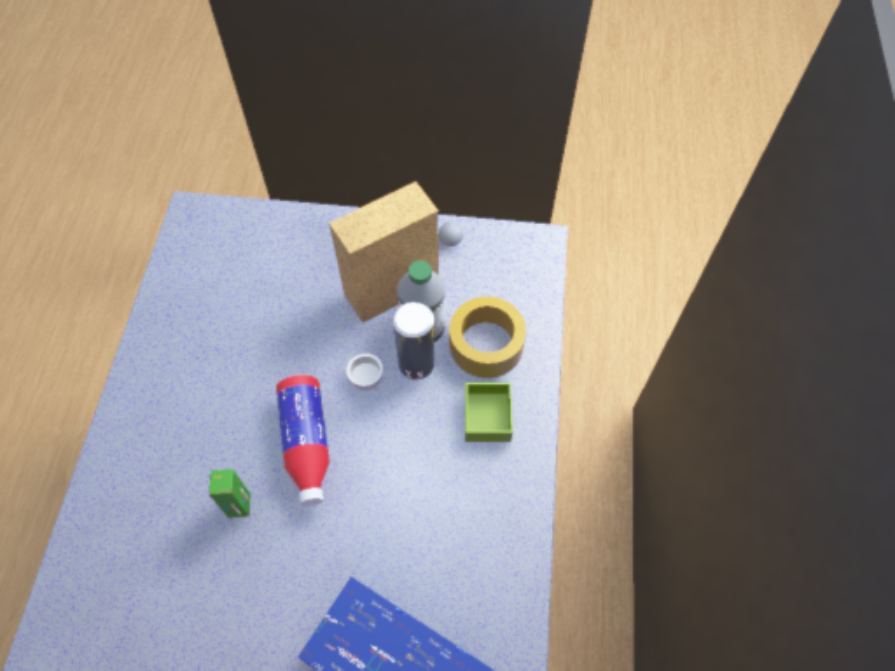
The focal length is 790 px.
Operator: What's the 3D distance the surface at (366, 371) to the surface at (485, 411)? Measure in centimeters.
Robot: 18.1 cm
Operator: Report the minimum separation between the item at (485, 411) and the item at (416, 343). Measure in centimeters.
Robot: 5.7 cm
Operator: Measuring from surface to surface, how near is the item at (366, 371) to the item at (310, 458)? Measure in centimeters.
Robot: 4.1 cm
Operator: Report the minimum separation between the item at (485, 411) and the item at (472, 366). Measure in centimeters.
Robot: 2.4 cm
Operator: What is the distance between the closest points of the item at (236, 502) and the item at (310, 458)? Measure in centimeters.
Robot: 5.4 cm
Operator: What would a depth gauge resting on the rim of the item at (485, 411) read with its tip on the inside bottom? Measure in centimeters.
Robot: 3.2 cm
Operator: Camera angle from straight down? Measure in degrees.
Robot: 29 degrees
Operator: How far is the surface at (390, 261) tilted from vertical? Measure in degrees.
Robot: 0 degrees
